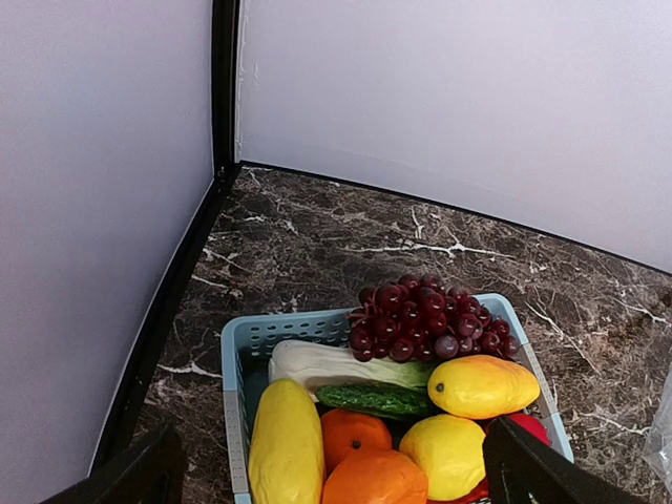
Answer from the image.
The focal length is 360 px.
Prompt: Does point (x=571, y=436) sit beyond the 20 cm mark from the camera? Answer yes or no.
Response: yes

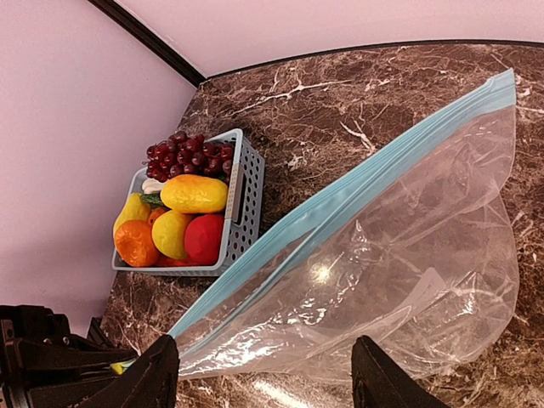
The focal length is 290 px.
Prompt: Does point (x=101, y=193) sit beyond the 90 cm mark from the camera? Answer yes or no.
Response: no

